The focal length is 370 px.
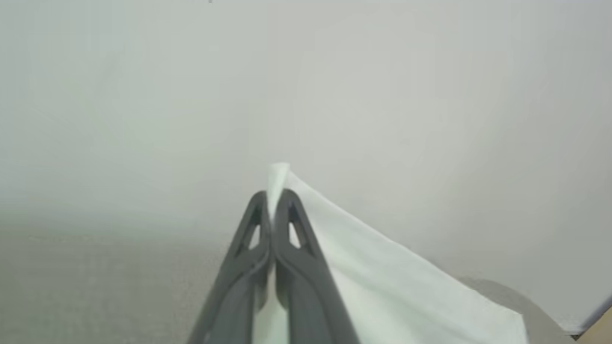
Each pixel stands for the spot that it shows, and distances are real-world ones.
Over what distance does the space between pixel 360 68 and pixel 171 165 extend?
0.966ft

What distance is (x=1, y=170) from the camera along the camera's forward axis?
1.337ft

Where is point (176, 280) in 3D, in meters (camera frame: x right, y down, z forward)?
(-0.130, 0.108, 0.348)

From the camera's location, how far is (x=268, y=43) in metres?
0.465

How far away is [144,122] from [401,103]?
0.374 metres

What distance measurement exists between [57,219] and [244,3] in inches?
14.73

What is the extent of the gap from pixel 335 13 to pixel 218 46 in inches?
6.12

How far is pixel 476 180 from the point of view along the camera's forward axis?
71.3 centimetres

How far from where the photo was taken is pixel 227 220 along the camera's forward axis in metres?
0.557

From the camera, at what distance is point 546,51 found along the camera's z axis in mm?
601

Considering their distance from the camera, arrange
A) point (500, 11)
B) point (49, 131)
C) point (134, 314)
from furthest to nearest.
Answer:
point (500, 11)
point (49, 131)
point (134, 314)

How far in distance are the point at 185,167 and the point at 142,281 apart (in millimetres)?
203

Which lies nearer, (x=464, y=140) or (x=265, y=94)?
(x=265, y=94)

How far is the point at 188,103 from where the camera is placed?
0.461 m

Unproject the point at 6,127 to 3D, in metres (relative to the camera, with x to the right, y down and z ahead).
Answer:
(-0.353, -0.054, 0.392)

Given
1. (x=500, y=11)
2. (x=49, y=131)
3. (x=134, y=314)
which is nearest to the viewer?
(x=134, y=314)

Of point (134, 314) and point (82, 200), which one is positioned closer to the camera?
point (134, 314)

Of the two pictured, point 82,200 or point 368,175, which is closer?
point 82,200

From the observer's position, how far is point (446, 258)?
788 millimetres

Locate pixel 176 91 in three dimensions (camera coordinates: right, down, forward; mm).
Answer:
(-163, -101, 449)

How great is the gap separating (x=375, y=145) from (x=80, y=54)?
0.426 m

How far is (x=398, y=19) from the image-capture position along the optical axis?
1.682 ft

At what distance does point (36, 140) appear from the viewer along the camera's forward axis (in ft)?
1.344
